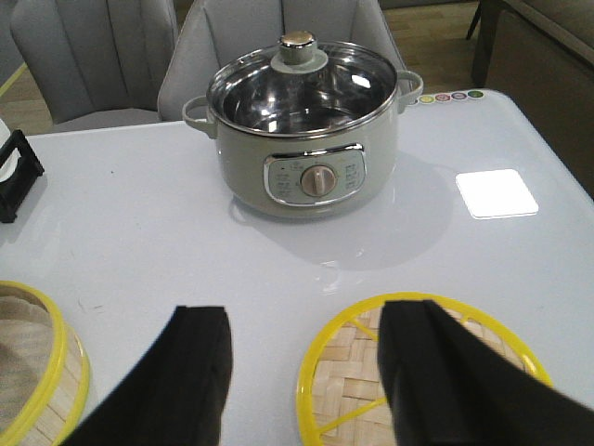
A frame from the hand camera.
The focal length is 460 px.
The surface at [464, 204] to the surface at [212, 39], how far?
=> 57.5 cm
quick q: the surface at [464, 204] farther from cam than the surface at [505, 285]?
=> Yes
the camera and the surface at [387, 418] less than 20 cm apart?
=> No
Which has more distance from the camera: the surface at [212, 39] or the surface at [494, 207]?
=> The surface at [212, 39]
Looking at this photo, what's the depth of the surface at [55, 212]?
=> 65.3 cm
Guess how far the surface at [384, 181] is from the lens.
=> 58.9 cm
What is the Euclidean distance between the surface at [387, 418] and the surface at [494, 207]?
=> 33.3 cm
